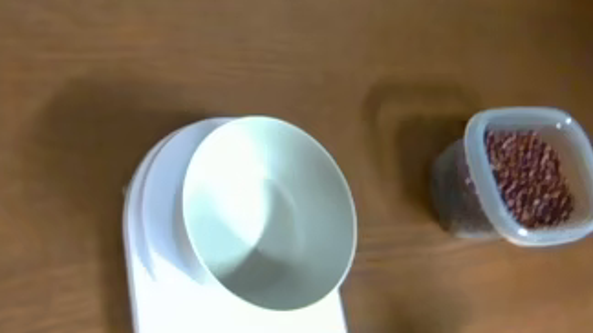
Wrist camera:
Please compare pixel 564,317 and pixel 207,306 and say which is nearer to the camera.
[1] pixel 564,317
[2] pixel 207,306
2
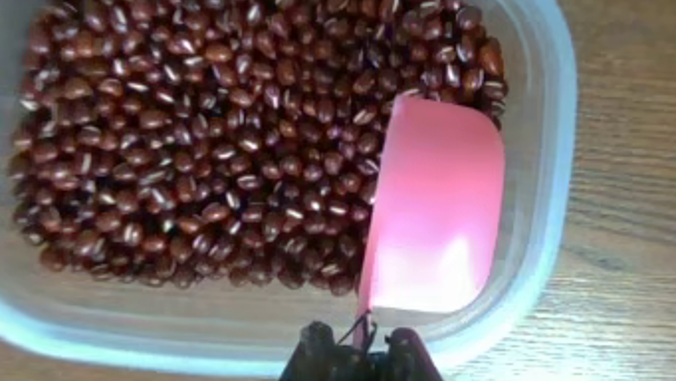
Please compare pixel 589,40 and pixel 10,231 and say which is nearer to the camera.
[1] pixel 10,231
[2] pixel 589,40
1
